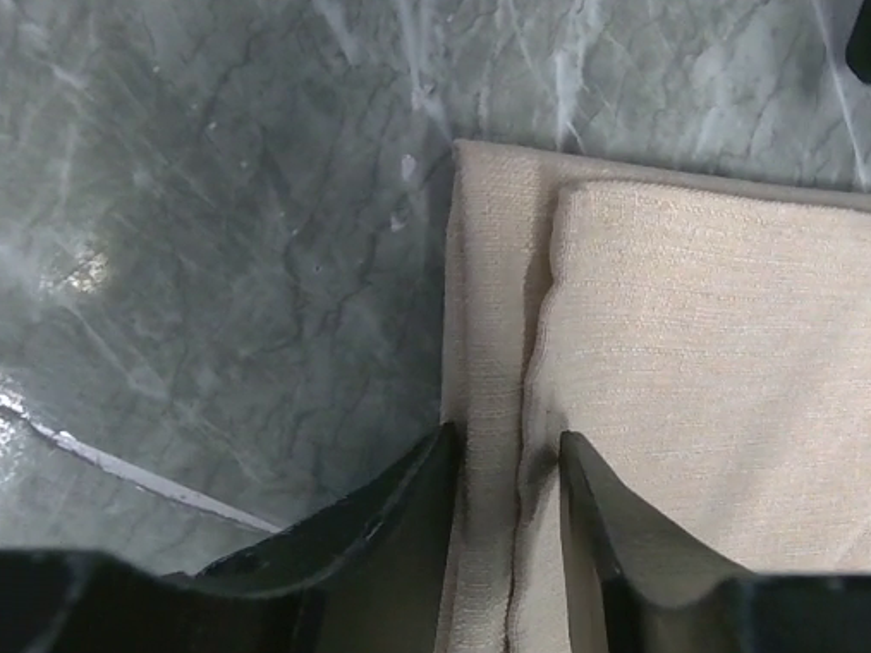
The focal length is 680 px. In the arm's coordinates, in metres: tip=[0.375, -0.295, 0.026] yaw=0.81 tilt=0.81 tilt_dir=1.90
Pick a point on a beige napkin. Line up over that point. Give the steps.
Beige napkin: at (792, 363)
Going straight down, the gripper lands at: (500, 443)
Offset right in the image ≈ 0.090 m
Offset up in the image ≈ 0.013 m
Image right, in the arm's axes = (cos(yaw), sin(yaw)) = (cos(0.81), sin(0.81)) = (0.689, 0.724)
Image up, in the arm's axes = (-sin(yaw), cos(yaw)) = (-0.724, 0.689)
Move = offset right × image right + offset up × image up = 0.090 × (0.689, 0.724) + 0.013 × (-0.724, 0.689) = (0.053, 0.074) m
Target = tip + move = (0.375, -0.295) + (0.053, 0.074) = (0.428, -0.221) m
Distance to move = √(0.053² + 0.074²) = 0.091 m
Already lined up (within 0.02 m)? 0.091 ≥ 0.02, so no
